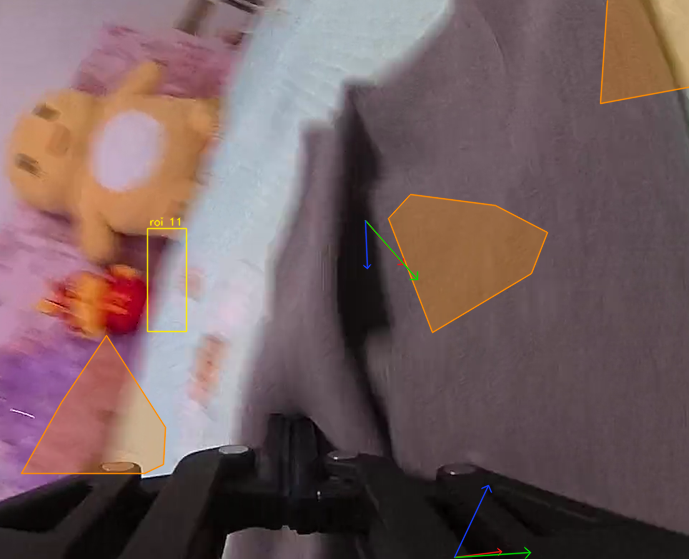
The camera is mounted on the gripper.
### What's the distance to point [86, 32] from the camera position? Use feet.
Its depth is about 5.7 feet.

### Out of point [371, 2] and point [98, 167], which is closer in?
Point [371, 2], by the look of it.

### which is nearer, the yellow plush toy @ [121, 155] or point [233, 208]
Point [233, 208] is closer to the camera.

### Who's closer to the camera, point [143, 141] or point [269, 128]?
Point [269, 128] is closer to the camera.

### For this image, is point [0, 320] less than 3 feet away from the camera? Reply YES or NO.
NO

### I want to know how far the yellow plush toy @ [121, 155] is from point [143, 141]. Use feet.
~0.2 feet

